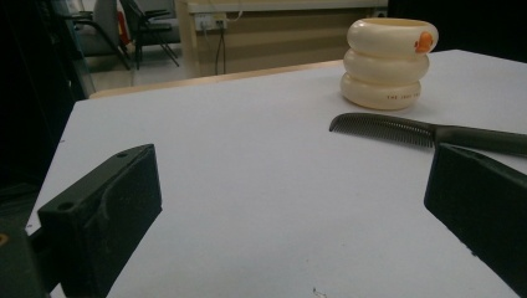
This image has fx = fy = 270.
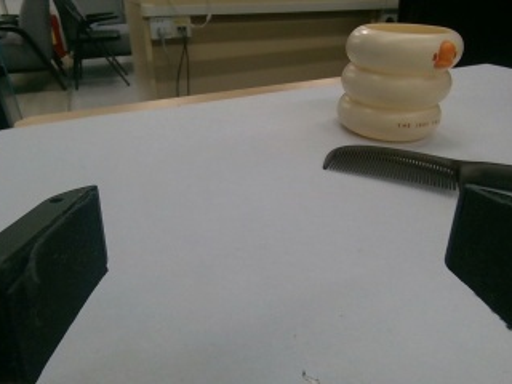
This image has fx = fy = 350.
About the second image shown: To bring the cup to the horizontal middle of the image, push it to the left.
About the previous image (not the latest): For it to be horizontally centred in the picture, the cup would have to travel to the left.
